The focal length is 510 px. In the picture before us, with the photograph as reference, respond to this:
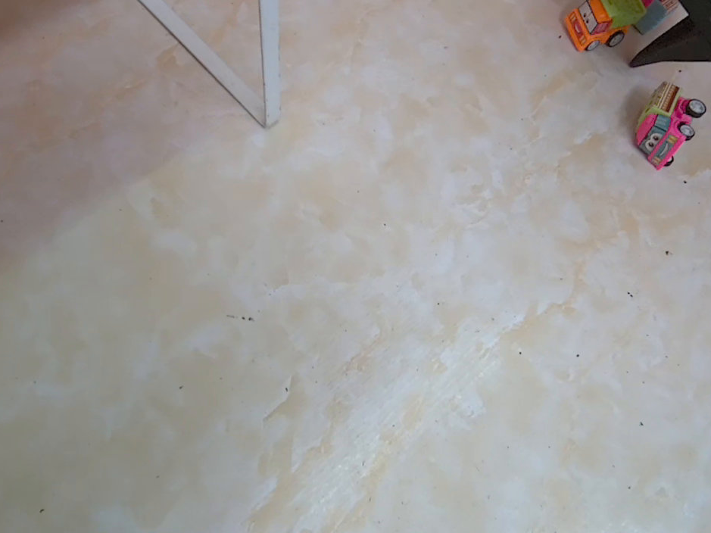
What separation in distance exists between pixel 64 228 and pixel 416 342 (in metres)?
0.207

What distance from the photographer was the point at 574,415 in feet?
0.927

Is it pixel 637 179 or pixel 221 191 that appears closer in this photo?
pixel 221 191

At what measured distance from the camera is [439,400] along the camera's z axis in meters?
0.277

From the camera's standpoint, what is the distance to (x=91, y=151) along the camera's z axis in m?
0.313

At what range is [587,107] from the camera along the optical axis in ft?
1.245

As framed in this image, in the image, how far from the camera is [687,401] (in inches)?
11.60

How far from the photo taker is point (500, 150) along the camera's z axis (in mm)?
353

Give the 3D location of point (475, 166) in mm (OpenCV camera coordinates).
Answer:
(81, -63, 345)

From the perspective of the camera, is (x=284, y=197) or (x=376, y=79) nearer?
(x=284, y=197)

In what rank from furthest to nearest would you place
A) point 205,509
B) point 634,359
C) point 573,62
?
point 573,62
point 634,359
point 205,509

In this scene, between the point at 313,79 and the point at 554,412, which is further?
the point at 313,79

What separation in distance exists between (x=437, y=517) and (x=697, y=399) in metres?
0.175

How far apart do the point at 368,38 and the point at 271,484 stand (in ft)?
0.959

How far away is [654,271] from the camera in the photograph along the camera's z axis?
1.078 ft

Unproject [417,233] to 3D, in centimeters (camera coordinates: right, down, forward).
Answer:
(3.9, -1.9, 31.8)

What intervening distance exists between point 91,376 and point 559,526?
25.2 centimetres

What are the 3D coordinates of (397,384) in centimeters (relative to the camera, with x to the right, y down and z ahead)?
(2.3, 6.1, 27.8)

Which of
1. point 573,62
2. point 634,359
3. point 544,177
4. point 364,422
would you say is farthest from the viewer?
point 573,62

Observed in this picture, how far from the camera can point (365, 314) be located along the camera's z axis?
0.292 meters

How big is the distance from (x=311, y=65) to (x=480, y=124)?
124 mm

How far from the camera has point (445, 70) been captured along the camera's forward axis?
376mm

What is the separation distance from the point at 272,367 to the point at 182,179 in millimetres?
123
